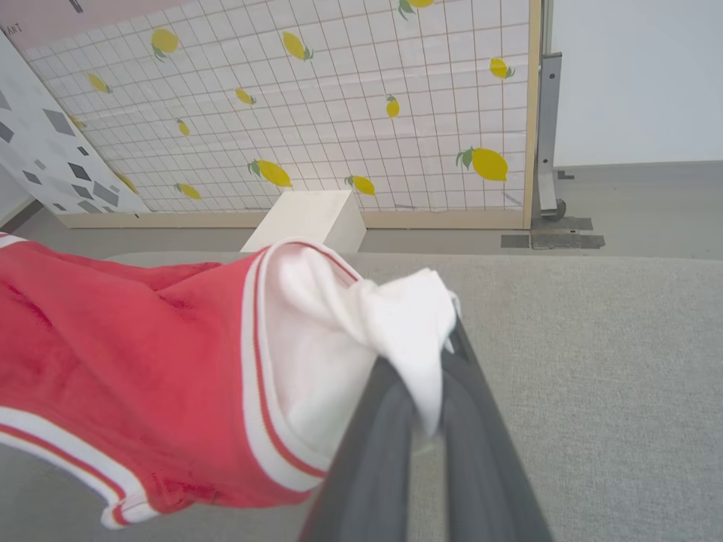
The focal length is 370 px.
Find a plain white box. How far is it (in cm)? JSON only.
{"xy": [318, 217], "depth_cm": 97.4}
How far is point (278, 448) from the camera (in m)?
0.117
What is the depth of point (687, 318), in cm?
35.9
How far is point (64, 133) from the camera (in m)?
1.082
